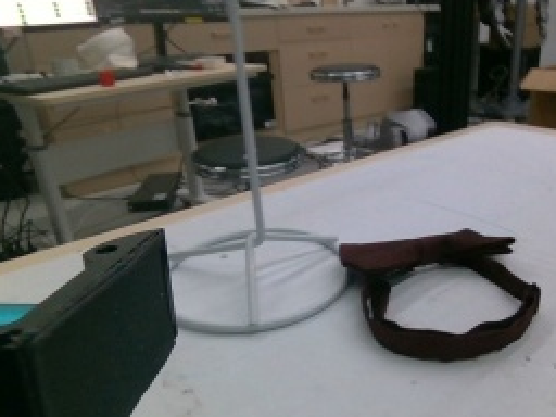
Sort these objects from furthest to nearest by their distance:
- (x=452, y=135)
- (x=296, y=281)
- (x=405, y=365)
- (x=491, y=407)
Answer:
(x=452, y=135) > (x=296, y=281) > (x=405, y=365) > (x=491, y=407)

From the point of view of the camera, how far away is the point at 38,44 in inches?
82.81

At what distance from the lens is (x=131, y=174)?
8.742ft

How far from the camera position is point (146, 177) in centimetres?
269.7

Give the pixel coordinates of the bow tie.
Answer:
[444, 289]

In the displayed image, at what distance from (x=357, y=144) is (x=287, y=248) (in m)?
2.358

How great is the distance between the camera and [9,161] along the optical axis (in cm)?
254.5

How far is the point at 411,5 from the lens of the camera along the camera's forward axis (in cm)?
326.5

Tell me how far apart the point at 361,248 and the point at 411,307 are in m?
0.053

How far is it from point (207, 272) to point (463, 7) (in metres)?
1.749

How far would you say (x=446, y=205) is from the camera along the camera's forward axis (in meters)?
0.426

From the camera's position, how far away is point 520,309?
0.245 meters

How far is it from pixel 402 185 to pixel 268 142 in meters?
1.001

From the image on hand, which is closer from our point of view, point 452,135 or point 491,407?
point 491,407

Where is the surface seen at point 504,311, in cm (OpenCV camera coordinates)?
(13.7, 6.3, 26.7)

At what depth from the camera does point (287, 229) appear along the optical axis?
403 millimetres

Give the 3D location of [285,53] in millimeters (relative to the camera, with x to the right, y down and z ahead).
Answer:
(57, -937, 2904)

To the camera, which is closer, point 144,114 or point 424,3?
point 144,114
